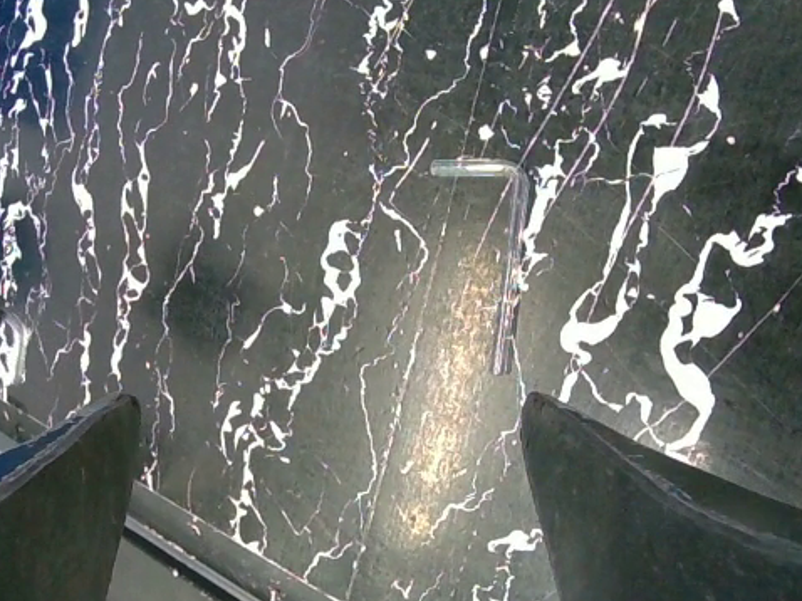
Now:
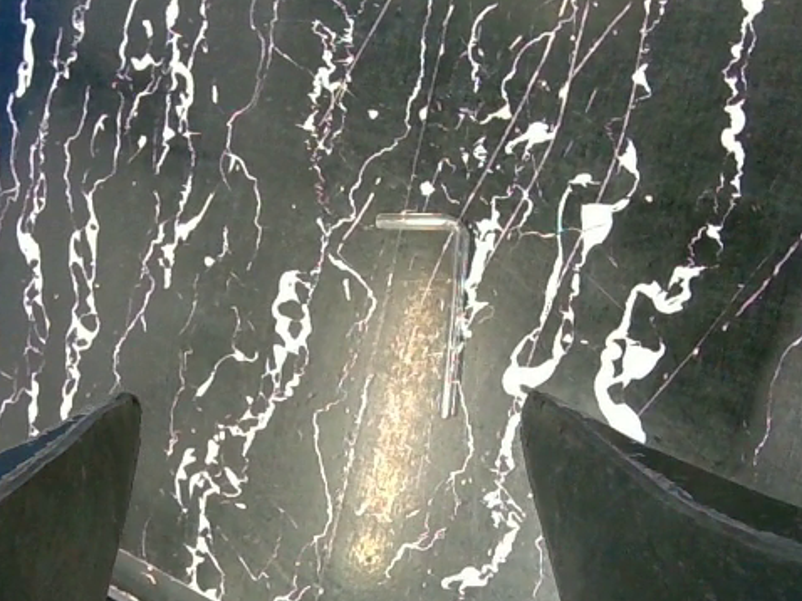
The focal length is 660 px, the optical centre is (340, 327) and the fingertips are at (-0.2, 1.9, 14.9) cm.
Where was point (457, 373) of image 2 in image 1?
[512, 328]
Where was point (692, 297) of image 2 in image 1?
[775, 249]
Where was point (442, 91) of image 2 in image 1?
[505, 27]
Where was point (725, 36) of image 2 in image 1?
out of view
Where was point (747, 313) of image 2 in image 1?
out of view
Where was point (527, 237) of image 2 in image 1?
[593, 184]
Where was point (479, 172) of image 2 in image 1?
[542, 114]
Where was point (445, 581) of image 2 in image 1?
[491, 544]
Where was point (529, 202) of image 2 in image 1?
[596, 145]
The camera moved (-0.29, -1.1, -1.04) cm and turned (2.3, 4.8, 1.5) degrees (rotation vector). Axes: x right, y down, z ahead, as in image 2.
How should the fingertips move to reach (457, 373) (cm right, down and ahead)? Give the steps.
Same point in image 1: (512, 328)
Lens distortion: small
Without the rotation = (512, 328) rotated by (-2.3, -4.8, -1.5) degrees = (454, 351)
Disparity in y = 351 - 373 = -22 px
Pixels from centre = 351 - 327 = 24 px
Depth = (focal length × move down - pixels from centre × move ahead) / disparity = (660 × (-1.1) - 24 × (-1.04)) / (-22) = (-726 - (-24.96)) / (-22) = -701.04 / (-22) = 31.9 cm
Right of the camera = (x - centre x) × depth / focal length = (457 - 340) × 31.9 / 660 = 5.7 cm
Down from the camera = (y - centre y) × depth / focal length = (373 - 327) × 31.9 / 660 = 2.2 cm
Offset = (right, down, depth) - fingertips = (5.7, 2.2, 31.9) - (-0.2, 1.9, 14.9) = (5.9, 0.3, 17.0) cm
Between the fingers? no
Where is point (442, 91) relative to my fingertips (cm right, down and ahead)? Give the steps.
Same point in image 1: (505, 27)
Lens distortion: small
Without the rotation = (505, 27) rotated by (-2.3, -4.8, -1.5) degrees = (438, 60)
Disparity in y = 60 - 91 = -31 px
Pixels from centre = 60 - 327 = -267 px
Depth = (focal length × move down - pixels from centre × move ahead) / disparity = (660 × (-1.1) - (-267) × (-1.04)) / (-31) = (-726 - 277.68) / (-31) = -1003.68 / (-31) = 32.4 cm
Right of the camera = (x - centre x) × depth / focal length = (442 - 340) × 32.4 / 660 = 5.0 cm
Down from the camera = (y - centre y) × depth / focal length = (91 - 327) × 32.4 / 660 = -11.6 cm
Offset = (right, down, depth) - fingertips = (5.0, -11.6, 32.4) - (-0.2, 1.9, 14.9) = (5.2, -13.5, 17.5) cm
Between the fingers? no
